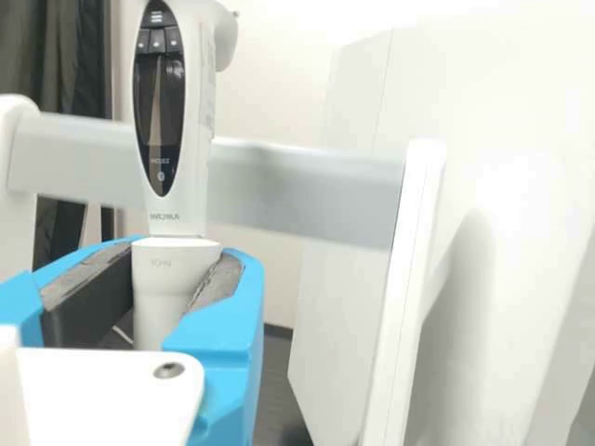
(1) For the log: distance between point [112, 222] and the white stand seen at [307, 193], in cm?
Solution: 105.1
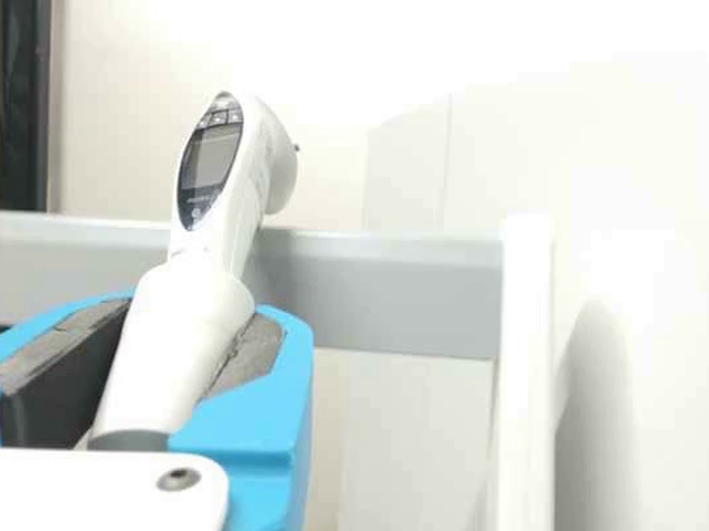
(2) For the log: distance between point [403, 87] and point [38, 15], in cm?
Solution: 65.2
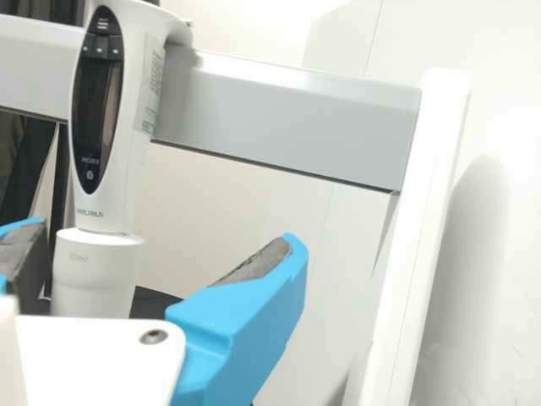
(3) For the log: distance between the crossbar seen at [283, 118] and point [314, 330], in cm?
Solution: 20.9
